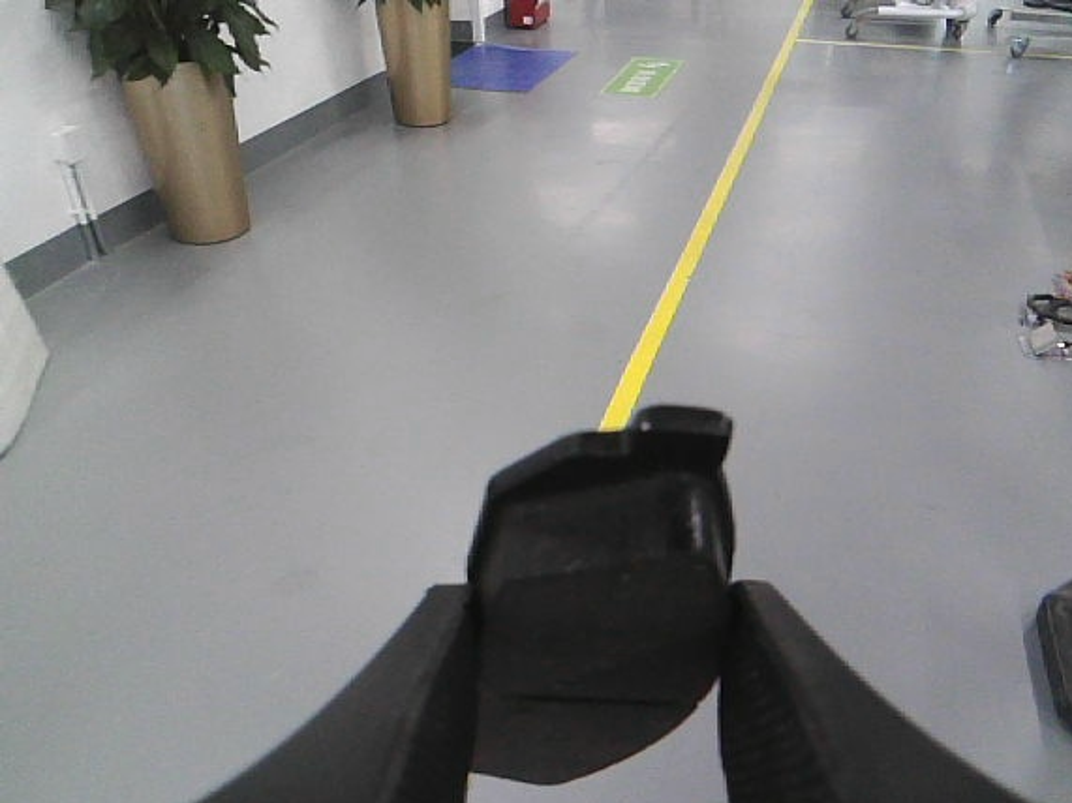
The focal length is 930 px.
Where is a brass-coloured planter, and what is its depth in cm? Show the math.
Pixel: (184, 122)
Edges: (171, 78), (225, 238)
Size in the image = √((225 − 171)² + (238 − 78)²) = 169 px
Physical size ≈ 48.1 cm
Distance from the camera = focal length × physical size / size in the image = 930 × 48.1 / 169 = 264.7 cm
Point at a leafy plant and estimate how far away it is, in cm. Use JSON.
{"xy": [139, 38], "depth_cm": 245.9}
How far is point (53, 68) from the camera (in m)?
2.486
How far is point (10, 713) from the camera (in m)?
1.387
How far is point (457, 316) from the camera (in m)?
2.461
